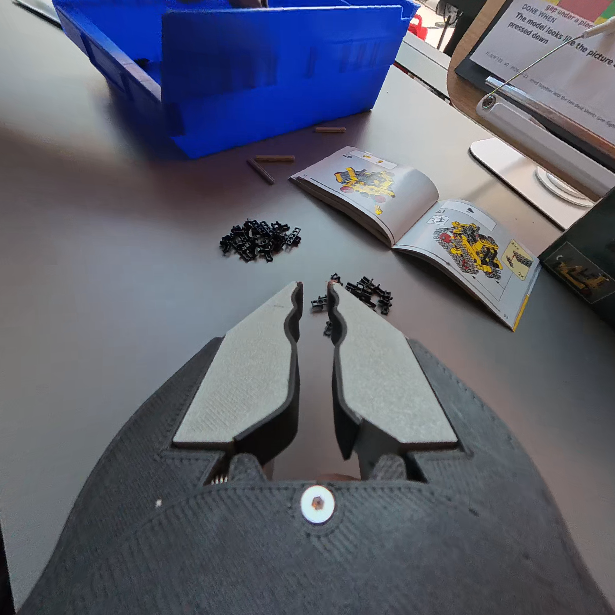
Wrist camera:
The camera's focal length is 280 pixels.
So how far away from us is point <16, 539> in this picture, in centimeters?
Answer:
about 12 centimeters
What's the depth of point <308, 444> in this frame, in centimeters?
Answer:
about 15 centimeters
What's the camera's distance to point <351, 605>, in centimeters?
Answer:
about 4 centimeters
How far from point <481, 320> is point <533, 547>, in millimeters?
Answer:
about 202 millimeters
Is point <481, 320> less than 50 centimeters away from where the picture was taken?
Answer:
yes
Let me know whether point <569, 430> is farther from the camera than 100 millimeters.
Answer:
yes
